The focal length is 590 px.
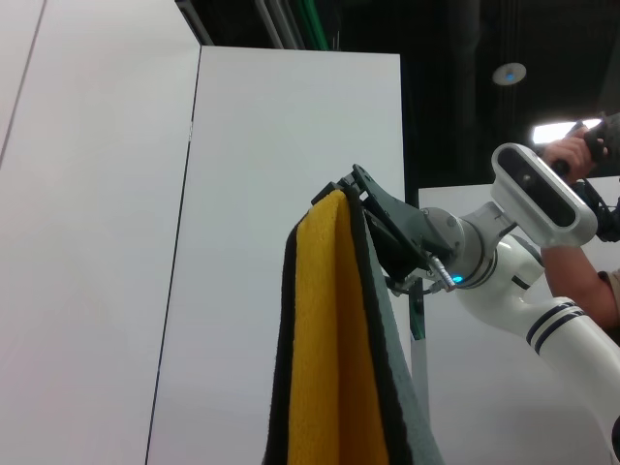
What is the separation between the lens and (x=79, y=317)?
0.740m

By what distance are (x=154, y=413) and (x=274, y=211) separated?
0.379 metres

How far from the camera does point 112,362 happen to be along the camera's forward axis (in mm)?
803

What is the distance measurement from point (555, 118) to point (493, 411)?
3613 millimetres

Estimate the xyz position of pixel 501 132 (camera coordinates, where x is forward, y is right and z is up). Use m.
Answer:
(4.720, 1.567, 0.823)

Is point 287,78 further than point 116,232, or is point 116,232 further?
point 287,78

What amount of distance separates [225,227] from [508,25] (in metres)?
3.179

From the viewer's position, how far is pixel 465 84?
3.729 metres

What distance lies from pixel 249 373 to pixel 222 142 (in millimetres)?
424

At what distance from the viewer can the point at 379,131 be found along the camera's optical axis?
1.090 meters

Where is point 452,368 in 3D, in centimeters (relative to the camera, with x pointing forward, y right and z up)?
(139.8, 35.1, -31.4)

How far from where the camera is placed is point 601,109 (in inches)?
165.84

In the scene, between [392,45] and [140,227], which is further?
[392,45]

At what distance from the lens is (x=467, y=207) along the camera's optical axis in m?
1.571

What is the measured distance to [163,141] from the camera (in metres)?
0.987

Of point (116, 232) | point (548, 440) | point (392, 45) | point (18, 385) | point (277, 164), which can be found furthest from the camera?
point (392, 45)

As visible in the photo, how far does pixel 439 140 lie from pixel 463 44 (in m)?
1.555

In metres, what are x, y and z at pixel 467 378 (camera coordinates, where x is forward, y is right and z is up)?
(1.384, 0.381, -0.333)

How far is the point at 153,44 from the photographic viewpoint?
3.225ft

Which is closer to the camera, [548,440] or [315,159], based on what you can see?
[315,159]

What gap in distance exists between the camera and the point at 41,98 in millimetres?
702

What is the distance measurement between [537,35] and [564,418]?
2959mm

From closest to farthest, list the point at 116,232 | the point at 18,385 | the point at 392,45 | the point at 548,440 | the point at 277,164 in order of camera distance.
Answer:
1. the point at 18,385
2. the point at 116,232
3. the point at 277,164
4. the point at 548,440
5. the point at 392,45
